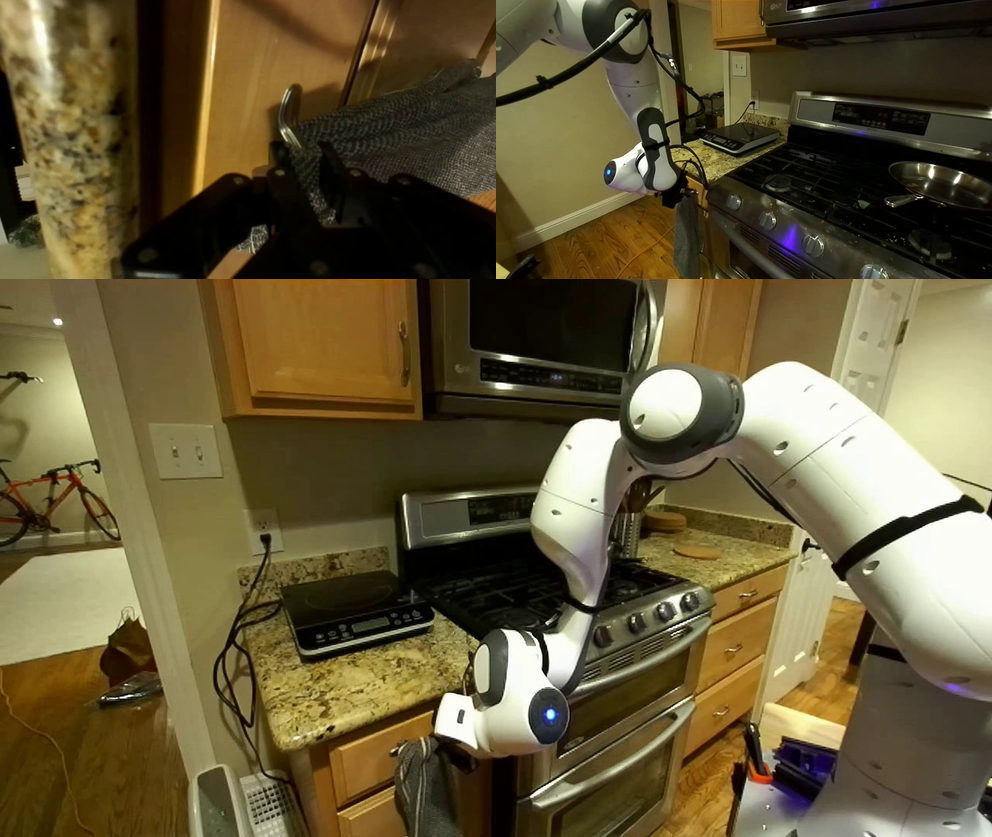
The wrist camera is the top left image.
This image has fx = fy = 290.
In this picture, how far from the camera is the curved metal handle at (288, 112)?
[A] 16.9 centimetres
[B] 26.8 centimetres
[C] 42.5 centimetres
[A] 16.9 centimetres
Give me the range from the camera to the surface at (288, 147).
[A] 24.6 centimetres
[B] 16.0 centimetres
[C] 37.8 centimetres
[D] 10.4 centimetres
[B] 16.0 centimetres
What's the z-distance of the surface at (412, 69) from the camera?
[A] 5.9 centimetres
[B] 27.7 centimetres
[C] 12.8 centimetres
[B] 27.7 centimetres
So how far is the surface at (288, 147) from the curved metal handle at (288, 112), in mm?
22 millimetres
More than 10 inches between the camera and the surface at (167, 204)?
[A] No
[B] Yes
[A] No
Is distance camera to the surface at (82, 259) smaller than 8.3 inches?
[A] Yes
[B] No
[A] Yes
